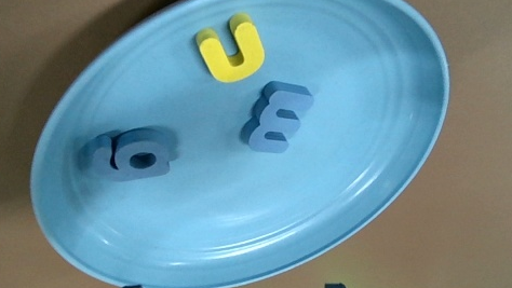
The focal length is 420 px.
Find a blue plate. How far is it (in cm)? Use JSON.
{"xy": [358, 167], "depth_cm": 24.4}
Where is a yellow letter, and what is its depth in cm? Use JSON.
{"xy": [231, 71], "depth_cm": 16.7}
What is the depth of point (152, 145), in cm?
18.1
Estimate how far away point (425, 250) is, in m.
0.392
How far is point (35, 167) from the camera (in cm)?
14.8
